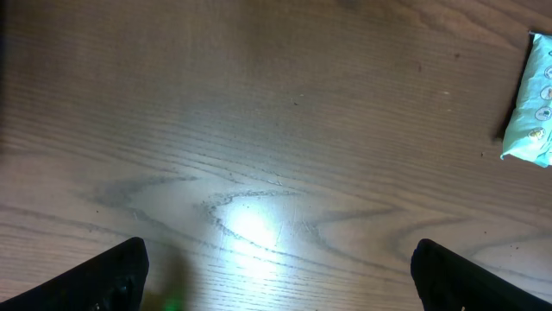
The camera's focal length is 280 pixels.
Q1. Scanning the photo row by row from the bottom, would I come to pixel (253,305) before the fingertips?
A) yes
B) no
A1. A

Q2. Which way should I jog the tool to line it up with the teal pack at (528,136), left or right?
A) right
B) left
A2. A

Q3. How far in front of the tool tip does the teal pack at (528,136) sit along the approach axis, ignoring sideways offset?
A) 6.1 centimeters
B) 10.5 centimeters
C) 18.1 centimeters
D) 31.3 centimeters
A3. C

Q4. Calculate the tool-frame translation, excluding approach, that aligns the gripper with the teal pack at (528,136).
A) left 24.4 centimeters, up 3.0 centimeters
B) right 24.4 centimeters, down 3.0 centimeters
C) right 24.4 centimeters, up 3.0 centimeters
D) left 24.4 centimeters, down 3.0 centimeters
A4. B

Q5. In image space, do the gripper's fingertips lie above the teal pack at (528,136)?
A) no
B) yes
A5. A

